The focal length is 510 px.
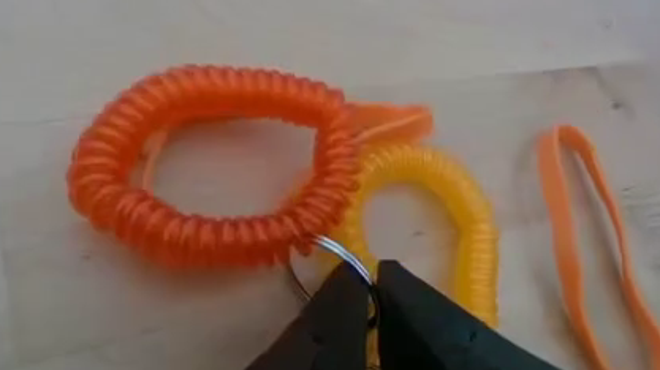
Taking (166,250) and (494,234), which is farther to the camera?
(494,234)

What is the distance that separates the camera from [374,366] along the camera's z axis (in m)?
0.101

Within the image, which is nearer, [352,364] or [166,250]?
[352,364]

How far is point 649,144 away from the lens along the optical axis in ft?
0.560

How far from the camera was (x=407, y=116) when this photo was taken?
0.426 feet

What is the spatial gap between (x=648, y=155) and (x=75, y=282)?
0.561 feet

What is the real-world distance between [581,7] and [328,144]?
13.0 centimetres

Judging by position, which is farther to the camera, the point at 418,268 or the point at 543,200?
the point at 543,200

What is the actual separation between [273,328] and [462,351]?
1.90 inches

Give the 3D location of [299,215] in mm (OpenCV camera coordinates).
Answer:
(-6, 6, 102)

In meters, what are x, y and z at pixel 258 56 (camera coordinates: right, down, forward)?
(-0.018, -0.032, 0.125)

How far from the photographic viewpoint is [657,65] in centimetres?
18.9

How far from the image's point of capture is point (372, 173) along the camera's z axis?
0.397 ft

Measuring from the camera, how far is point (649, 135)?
17.3cm

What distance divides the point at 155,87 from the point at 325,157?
0.037 metres

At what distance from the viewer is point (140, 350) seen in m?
0.093

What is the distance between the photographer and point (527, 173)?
0.476 feet

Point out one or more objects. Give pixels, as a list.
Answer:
- thin metal ring (337, 258)
- orange rubber band (603, 255)
